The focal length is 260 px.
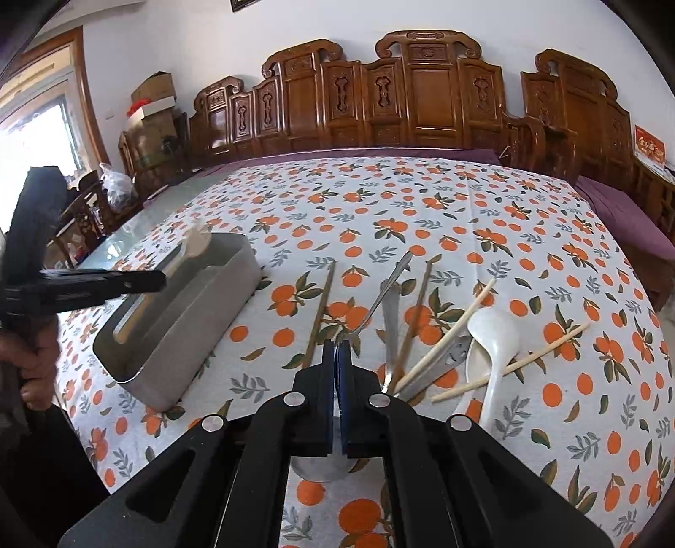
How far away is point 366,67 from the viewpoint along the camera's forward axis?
968 millimetres

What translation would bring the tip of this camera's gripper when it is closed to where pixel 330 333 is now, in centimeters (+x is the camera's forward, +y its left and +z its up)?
(9.8, 0.6, -0.7)

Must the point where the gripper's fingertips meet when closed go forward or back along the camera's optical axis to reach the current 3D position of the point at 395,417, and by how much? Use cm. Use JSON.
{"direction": "back", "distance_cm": 5.9}

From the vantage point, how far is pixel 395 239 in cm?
32.0

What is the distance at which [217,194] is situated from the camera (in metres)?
0.62

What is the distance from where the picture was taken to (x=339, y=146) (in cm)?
123.9

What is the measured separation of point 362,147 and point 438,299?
1197mm

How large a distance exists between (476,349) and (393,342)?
6.9 centimetres

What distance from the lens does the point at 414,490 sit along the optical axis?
44 millimetres

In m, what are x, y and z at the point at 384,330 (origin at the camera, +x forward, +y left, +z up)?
(0.219, -0.042, -0.039)

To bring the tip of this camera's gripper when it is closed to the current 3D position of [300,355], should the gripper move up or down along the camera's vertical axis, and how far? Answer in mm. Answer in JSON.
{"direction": "down", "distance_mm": 24}

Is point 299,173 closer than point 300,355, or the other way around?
point 300,355

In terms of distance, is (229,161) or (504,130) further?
(229,161)

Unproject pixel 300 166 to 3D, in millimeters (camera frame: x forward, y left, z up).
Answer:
(656, 98, 323)

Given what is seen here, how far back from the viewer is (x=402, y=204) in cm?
39.0

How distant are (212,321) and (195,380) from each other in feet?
0.20

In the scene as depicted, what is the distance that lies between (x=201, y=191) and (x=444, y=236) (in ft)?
2.38

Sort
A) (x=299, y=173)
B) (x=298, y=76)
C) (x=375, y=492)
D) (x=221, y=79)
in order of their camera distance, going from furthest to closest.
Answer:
1. (x=221, y=79)
2. (x=298, y=76)
3. (x=299, y=173)
4. (x=375, y=492)

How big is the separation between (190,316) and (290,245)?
0.18m

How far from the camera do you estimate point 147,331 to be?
259 millimetres

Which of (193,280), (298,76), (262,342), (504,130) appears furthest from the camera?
(298,76)

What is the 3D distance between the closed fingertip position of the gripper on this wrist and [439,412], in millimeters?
93

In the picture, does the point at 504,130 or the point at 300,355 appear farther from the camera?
the point at 504,130

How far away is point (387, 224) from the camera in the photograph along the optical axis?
0.35 m

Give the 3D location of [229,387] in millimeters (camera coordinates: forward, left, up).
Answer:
(198, 91, -88)

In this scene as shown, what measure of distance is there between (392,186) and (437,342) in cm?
34.5

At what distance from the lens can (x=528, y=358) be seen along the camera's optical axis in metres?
0.16
